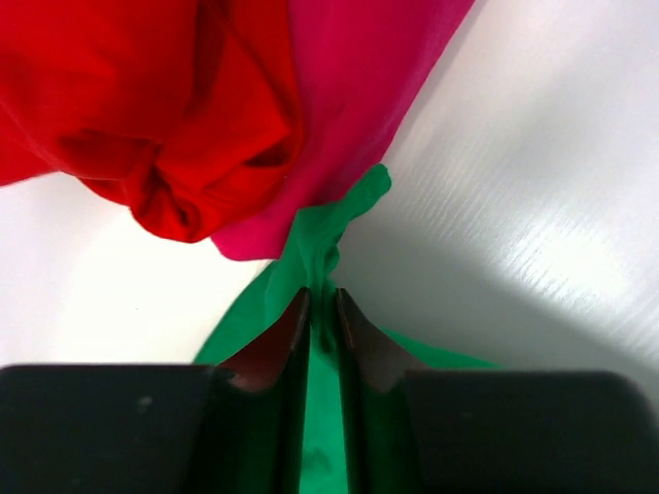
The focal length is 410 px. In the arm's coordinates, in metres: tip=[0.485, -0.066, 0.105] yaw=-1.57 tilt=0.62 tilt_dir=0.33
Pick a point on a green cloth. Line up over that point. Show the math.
Green cloth: at (310, 257)
Where the gripper would land: (321, 298)
Error right in the image ≈ -0.004 m
Error up in the image ≈ 0.016 m
Image right, in the arm's axes = (cos(yaw), sin(yaw)) = (cos(-1.57), sin(-1.57)) = (0.001, -1.000)
Image up, in the arm's axes = (-sin(yaw), cos(yaw)) = (1.000, 0.001)
Move = error right × image right + error up × image up = -0.004 × (0.001, -1.000) + 0.016 × (1.000, 0.001) = (0.016, 0.004) m
Goal = tip + move = (0.485, -0.066) + (0.016, 0.004) = (0.501, -0.062) m
Length of the move = √(0.016² + 0.004²) = 0.016 m
Lined up before moving (within 0.02 m)? 0.016 < 0.02, so yes
